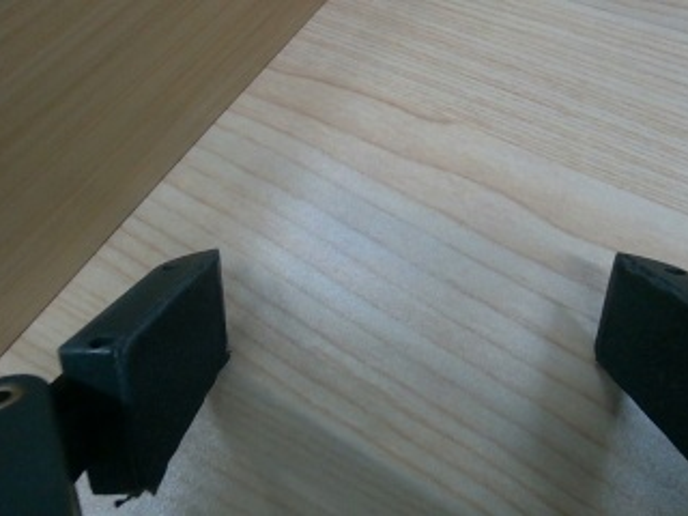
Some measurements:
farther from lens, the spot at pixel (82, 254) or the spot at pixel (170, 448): The spot at pixel (82, 254).
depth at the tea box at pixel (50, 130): 9.9 centimetres.
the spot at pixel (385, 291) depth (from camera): 10.8 centimetres.
